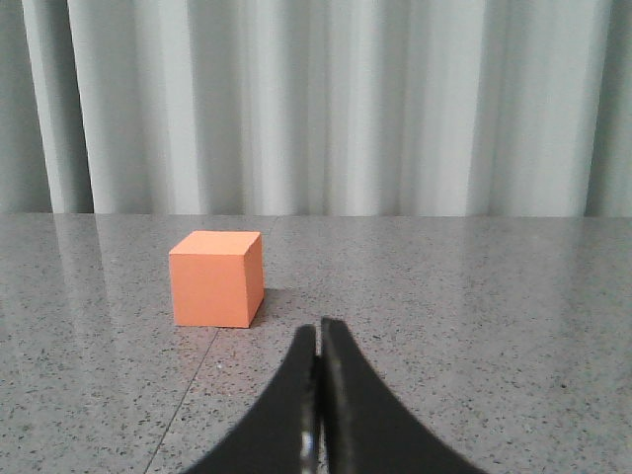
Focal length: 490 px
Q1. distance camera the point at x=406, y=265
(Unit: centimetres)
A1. About 52.0 cm from the camera.

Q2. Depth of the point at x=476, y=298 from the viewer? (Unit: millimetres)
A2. Around 439 mm.

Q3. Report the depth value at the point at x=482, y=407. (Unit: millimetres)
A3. Maybe 293 mm.

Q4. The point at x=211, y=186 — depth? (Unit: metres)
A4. Estimated at 0.723 m.

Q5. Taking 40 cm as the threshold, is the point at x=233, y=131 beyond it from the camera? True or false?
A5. true

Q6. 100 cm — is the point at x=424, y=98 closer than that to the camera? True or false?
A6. true

